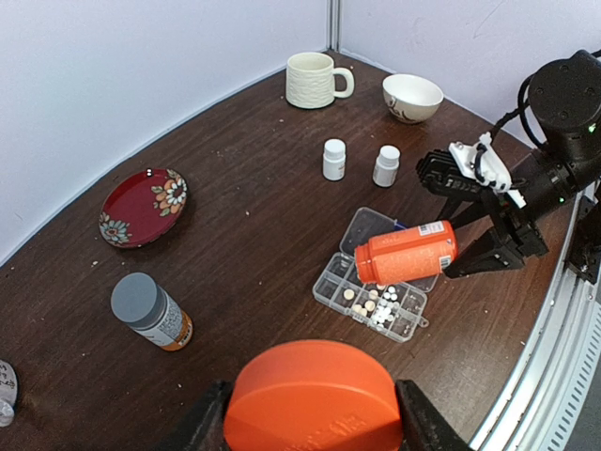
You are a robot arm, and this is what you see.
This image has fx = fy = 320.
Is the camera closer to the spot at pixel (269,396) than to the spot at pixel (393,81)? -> Yep.
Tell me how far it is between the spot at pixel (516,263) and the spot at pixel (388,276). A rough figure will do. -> 127 millimeters.
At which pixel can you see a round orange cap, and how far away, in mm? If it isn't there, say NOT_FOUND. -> (315,395), 70 millimeters
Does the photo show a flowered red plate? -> Yep.
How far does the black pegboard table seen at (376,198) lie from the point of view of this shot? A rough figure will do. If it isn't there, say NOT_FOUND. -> NOT_FOUND
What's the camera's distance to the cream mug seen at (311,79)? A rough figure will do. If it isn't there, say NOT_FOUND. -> 538 millimeters.
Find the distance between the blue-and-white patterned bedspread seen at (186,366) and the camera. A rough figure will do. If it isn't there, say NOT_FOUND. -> NOT_FOUND
